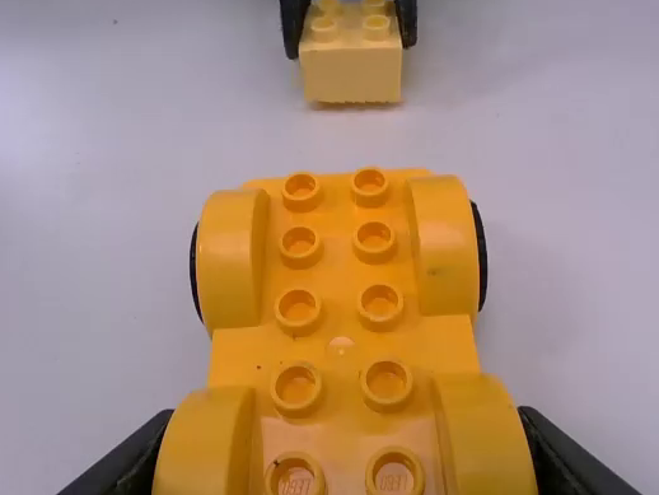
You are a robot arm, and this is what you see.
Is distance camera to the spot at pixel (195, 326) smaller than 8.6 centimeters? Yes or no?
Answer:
No.
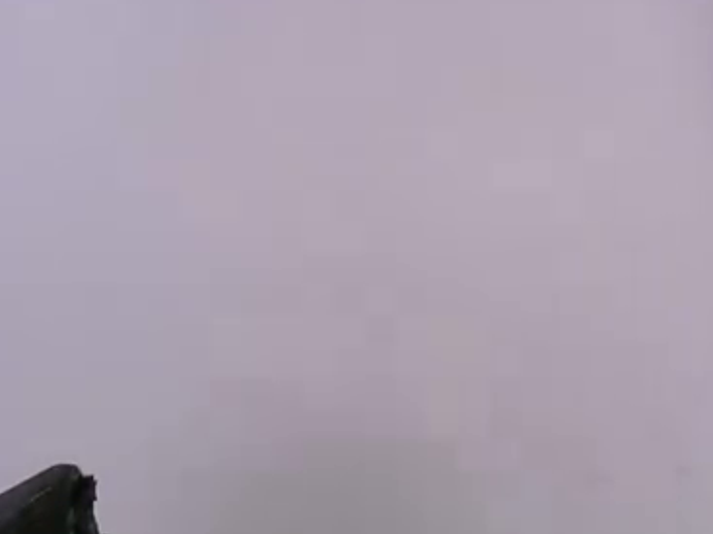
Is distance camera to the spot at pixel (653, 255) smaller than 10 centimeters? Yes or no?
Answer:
No.
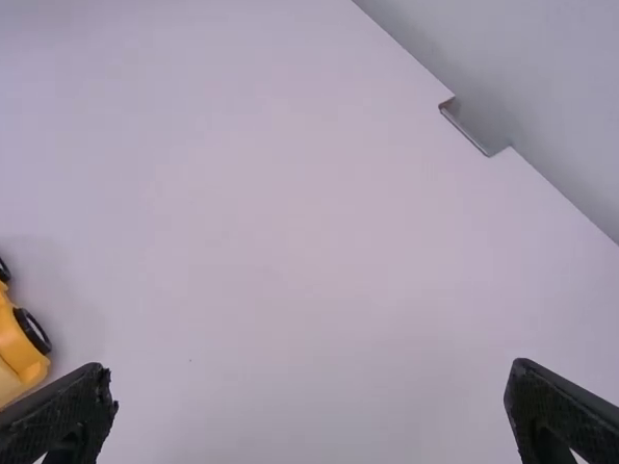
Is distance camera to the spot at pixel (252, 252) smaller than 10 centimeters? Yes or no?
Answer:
No.
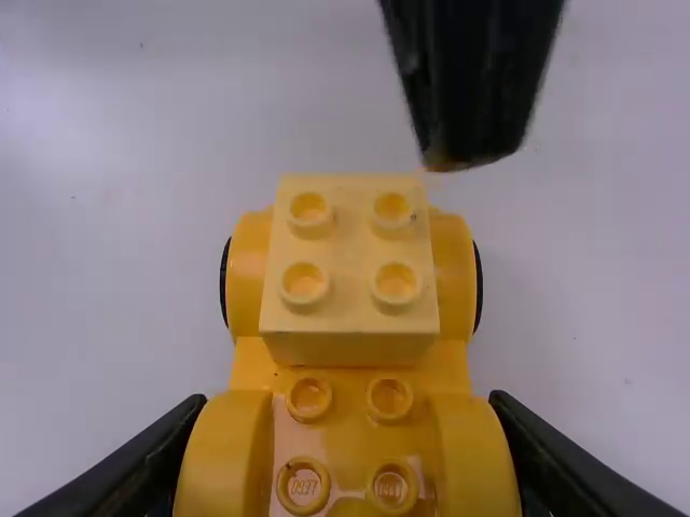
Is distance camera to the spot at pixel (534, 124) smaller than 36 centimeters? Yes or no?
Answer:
Yes.
